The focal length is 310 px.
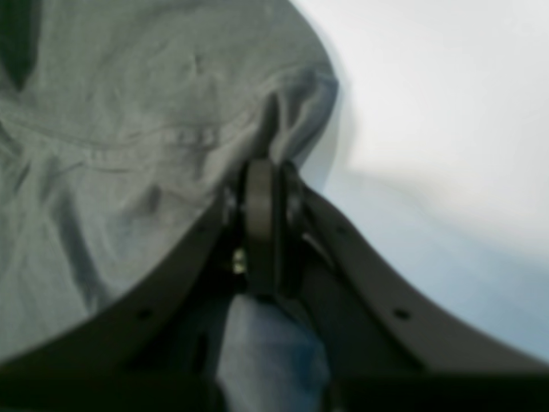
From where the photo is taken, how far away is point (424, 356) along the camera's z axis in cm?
4.8

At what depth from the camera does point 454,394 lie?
0.039 m

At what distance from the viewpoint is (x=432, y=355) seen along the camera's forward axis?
48 millimetres

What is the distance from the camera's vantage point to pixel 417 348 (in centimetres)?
5.0
